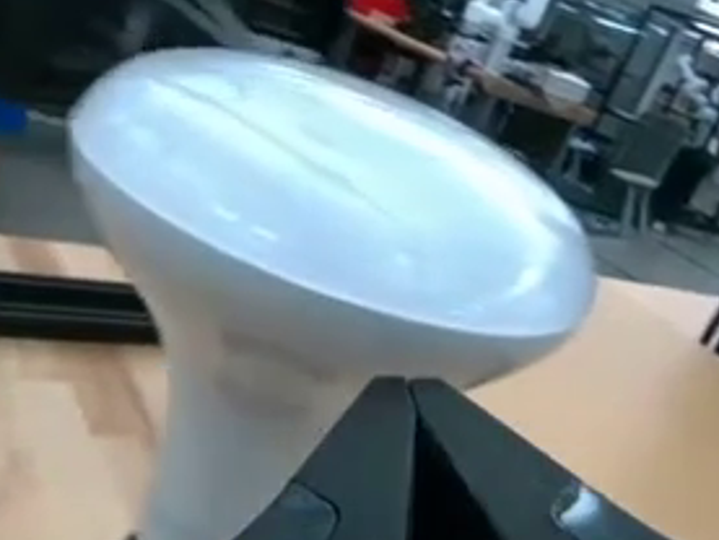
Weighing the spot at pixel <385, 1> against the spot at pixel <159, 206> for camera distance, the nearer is the spot at pixel <159, 206>.
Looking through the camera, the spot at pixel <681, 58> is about 543 centimeters away.
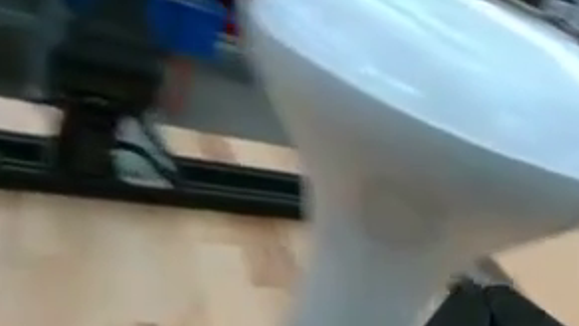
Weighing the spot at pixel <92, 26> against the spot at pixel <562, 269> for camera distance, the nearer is the spot at pixel <92, 26>.
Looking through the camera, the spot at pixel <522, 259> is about 76 centimeters away.
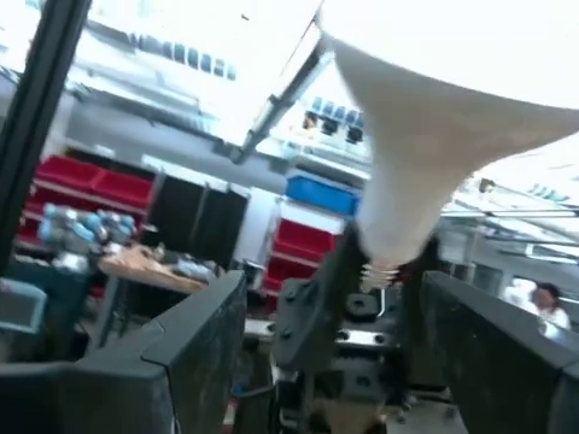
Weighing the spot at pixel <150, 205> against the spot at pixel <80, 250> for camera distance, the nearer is the spot at pixel <80, 250>.
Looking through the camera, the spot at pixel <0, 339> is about 196 centimeters away.
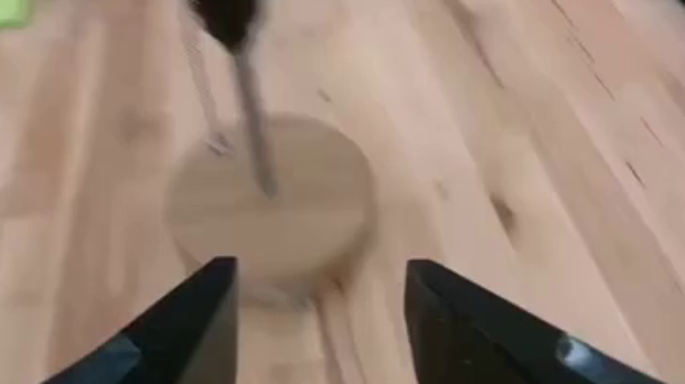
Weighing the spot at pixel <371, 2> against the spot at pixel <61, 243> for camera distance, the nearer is the spot at pixel <61, 243>.
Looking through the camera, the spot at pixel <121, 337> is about 7 centimeters away.
